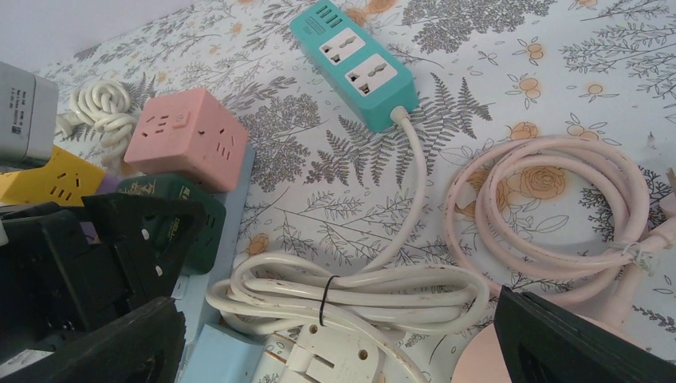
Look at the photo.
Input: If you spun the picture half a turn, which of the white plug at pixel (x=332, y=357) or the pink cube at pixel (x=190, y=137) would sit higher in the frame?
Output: The white plug.
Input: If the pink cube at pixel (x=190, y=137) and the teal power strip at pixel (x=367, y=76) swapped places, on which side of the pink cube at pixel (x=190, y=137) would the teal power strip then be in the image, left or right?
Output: Left.
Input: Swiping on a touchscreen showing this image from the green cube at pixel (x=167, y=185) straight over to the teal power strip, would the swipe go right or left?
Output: Right.
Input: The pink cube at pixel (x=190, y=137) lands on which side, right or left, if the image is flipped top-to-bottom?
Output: Left.
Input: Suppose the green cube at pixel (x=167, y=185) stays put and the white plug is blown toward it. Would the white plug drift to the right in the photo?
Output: No.
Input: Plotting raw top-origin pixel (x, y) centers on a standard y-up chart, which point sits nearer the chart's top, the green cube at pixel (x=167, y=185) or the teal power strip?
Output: The green cube.
